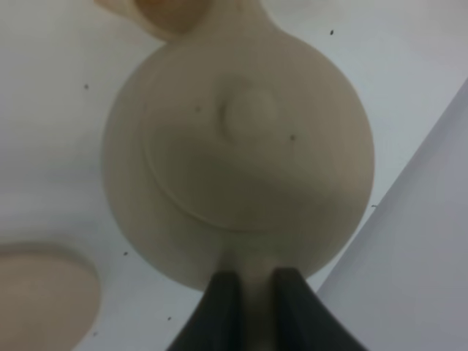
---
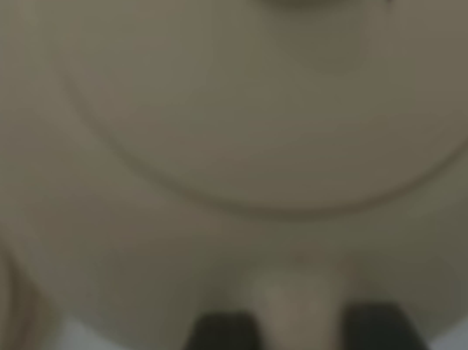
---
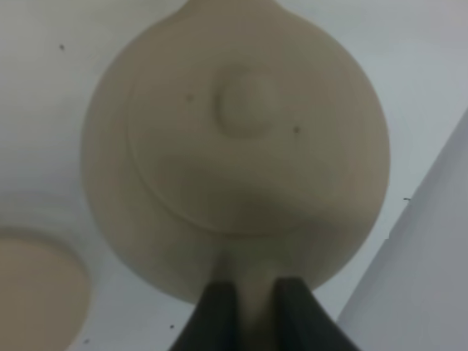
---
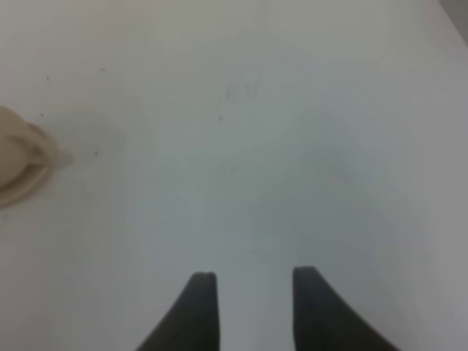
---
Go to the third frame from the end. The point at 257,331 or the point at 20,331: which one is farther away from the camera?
The point at 20,331
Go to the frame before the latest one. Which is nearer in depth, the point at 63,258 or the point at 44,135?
The point at 44,135
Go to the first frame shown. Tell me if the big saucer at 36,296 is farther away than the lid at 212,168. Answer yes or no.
Yes
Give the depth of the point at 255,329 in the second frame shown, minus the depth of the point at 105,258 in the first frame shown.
-17.0 cm
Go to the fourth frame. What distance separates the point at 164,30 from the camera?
58.6 cm
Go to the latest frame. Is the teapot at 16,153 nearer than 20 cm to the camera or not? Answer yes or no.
No
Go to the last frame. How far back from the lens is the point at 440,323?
33.9 cm
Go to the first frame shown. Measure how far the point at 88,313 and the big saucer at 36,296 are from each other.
4.2 cm
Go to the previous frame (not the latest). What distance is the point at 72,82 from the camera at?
22.9 cm
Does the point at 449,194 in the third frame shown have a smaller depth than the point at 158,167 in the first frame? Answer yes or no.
No
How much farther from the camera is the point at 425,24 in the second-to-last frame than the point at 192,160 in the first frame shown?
18.0 cm
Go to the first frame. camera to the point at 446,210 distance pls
46.8 cm
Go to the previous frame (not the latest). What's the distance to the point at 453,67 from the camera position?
41.1 cm
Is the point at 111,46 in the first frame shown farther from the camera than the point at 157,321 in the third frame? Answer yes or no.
No
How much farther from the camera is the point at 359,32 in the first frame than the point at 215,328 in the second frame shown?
19.7 cm
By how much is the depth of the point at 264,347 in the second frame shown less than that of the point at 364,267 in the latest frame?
26.0 cm
